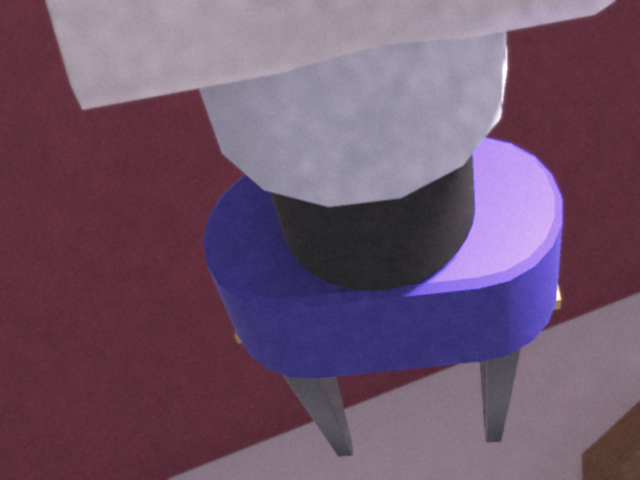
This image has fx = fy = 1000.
[INFO] the spot at (403, 98) camera range: 0.2 m
[INFO] the spot at (156, 245) depth from viewpoint: 2.3 m
[INFO] closest to lens, the spot at (543, 212) or the spot at (451, 386): the spot at (543, 212)
